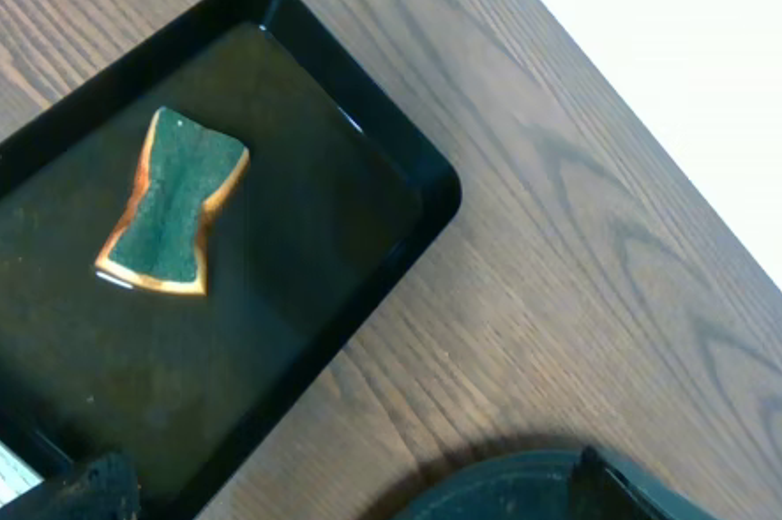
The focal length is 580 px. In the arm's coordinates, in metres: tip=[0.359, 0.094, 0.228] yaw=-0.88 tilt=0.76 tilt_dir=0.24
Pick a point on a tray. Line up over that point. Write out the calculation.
Tray: at (92, 367)
Going straight down, the gripper lands at: (182, 418)
Gap right in the image ≈ -0.047 m
Gap up in the image ≈ 0.026 m
Image right, in the arm's axes = (cos(yaw), sin(yaw)) = (cos(-0.88), sin(-0.88)) = (0.637, -0.771)
Image up, in the arm's axes = (-sin(yaw), cos(yaw)) = (0.771, 0.637)
Move = gap right × image right + gap up × image up = -0.047 × (0.637, -0.771) + 0.026 × (0.771, 0.637) = (-0.010, 0.053) m
Target = tip + move = (0.359, 0.094) + (-0.010, 0.053) = (0.349, 0.147) m
Length of the move = √((-0.010)² + 0.053²) = 0.054 m
Lined up to begin with (within 0.02 m)? 0.054 ≥ 0.02, so no
